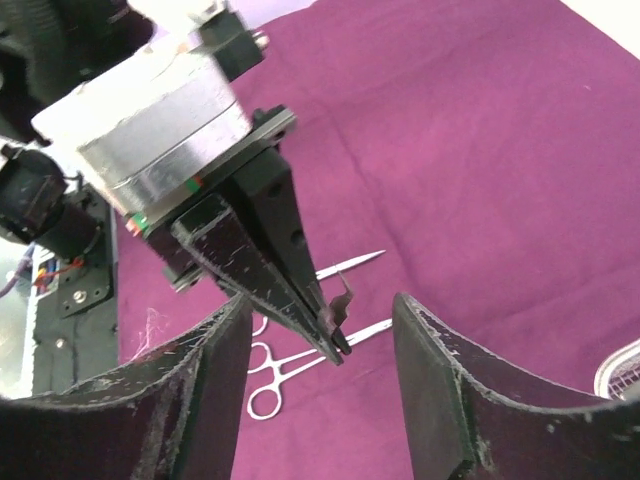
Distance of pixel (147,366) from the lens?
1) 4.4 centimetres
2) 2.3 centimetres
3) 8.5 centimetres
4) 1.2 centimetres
3
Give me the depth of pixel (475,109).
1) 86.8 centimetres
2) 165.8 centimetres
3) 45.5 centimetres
3
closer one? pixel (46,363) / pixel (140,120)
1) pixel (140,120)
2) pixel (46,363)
1
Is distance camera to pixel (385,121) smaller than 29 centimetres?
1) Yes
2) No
2
